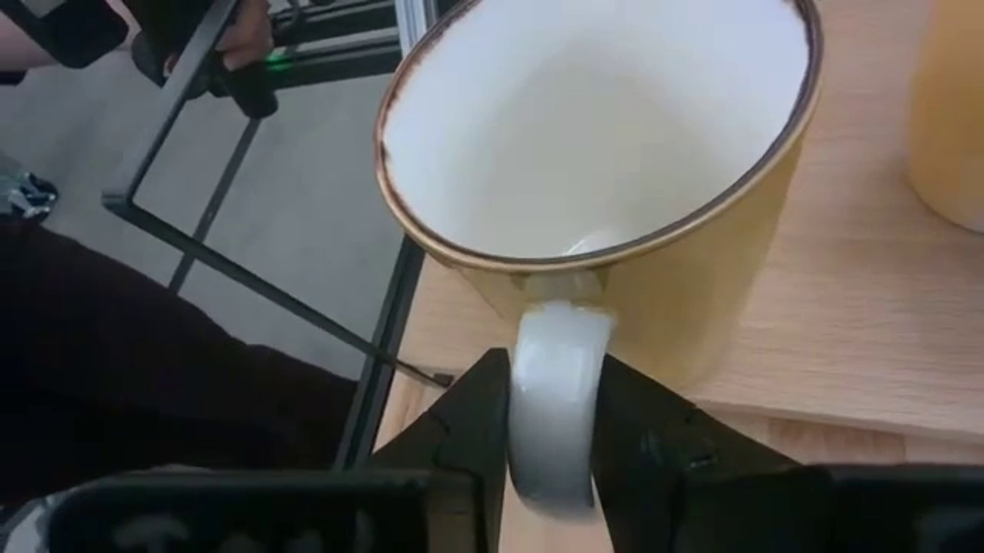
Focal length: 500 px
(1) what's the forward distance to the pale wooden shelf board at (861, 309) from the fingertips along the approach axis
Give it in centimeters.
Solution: approx. 6.0 centimeters
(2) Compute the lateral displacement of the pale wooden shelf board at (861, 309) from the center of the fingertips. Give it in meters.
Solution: right: 0.116 meters
